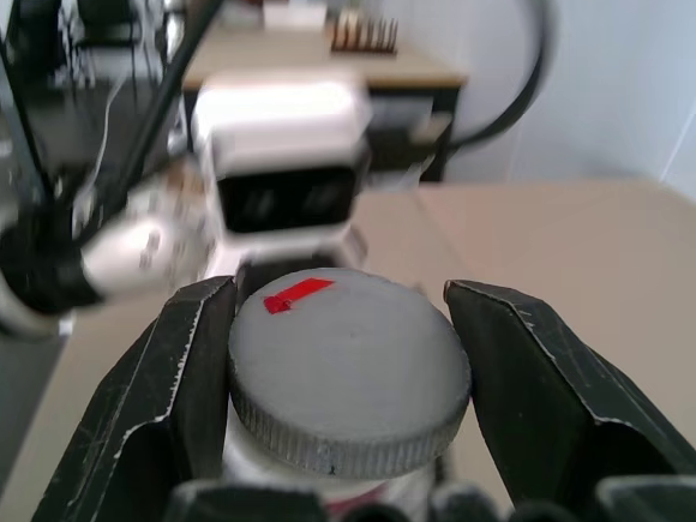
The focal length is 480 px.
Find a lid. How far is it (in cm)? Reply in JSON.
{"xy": [346, 365], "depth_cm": 8.8}
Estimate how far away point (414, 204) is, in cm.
64.8
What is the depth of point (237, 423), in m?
0.086
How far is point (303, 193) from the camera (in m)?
0.144
